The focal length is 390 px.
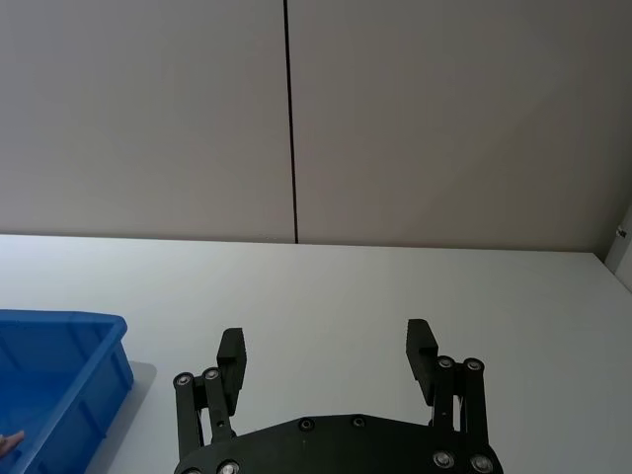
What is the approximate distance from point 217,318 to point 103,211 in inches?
11.23

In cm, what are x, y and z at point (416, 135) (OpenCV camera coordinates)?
(12.8, -12.8, 48.7)

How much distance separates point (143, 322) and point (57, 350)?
0.094 meters

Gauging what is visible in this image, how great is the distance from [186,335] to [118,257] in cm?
20.4

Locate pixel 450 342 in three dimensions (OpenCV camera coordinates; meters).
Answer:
(0.145, 0.111, 0.409)

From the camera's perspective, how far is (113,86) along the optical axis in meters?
0.488

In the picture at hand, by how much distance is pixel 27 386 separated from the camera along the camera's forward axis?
0.363 metres

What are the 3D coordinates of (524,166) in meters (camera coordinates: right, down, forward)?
(0.270, -0.091, 0.495)

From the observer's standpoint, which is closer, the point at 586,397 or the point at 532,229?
the point at 586,397

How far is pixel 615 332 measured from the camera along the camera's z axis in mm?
413

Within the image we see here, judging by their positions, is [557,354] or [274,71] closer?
[557,354]

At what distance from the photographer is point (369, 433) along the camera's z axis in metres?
0.107

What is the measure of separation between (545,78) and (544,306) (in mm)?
263

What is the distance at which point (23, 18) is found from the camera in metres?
0.455

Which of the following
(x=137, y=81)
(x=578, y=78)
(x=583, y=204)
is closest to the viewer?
(x=578, y=78)

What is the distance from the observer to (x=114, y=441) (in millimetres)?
320

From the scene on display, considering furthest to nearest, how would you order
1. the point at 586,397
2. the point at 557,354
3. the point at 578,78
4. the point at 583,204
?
the point at 583,204
the point at 578,78
the point at 557,354
the point at 586,397

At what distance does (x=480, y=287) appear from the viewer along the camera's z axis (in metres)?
0.484

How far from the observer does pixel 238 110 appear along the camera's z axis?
49.1cm

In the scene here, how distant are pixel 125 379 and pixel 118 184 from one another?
0.316m

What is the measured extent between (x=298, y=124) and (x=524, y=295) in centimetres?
34.9

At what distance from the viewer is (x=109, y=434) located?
0.325 meters

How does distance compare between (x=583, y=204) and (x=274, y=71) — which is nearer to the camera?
(x=274, y=71)
